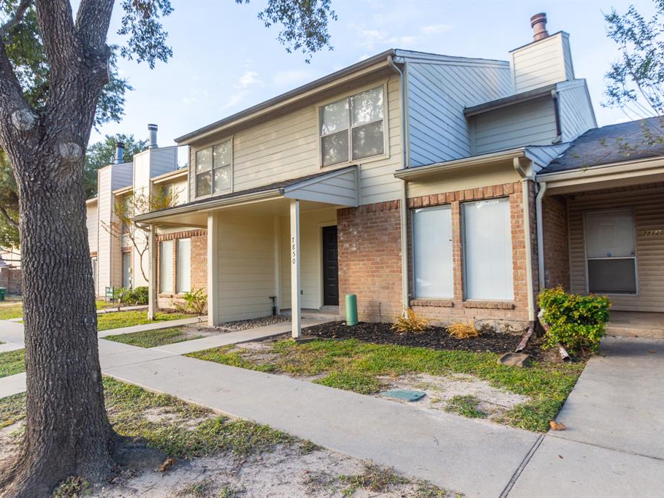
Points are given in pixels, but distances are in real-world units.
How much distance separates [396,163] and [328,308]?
4025 mm

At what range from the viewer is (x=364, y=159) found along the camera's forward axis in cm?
895

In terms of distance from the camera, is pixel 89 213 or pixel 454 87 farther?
pixel 89 213

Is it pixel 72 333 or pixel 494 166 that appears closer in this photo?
pixel 72 333

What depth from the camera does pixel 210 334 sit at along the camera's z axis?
8.85 metres

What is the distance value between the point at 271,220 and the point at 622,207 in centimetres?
817

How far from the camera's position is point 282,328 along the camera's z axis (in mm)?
9103

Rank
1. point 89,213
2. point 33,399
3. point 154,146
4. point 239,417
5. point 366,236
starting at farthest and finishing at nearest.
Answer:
point 89,213 > point 154,146 > point 366,236 > point 239,417 > point 33,399

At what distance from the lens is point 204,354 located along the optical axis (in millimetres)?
6767

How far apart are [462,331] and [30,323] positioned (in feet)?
20.1

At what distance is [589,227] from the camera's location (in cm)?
878

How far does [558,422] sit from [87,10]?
5.09 metres

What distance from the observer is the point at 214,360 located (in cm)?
632

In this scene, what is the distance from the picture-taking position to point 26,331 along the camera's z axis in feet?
9.61

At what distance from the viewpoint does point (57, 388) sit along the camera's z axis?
2869 mm

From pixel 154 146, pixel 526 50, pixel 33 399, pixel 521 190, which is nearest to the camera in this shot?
pixel 33 399

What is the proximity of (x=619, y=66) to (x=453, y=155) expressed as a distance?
3.71 meters

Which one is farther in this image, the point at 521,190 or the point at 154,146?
the point at 154,146

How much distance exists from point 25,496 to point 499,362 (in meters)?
5.02

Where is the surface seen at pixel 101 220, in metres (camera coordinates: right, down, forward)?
(-10.98, -1.34, 19.81)

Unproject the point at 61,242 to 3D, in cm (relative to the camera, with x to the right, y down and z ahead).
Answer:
(-191, -4, 294)

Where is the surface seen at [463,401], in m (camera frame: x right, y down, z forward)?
(1.28, 1.49, 4.02)

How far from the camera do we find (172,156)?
17.9 m
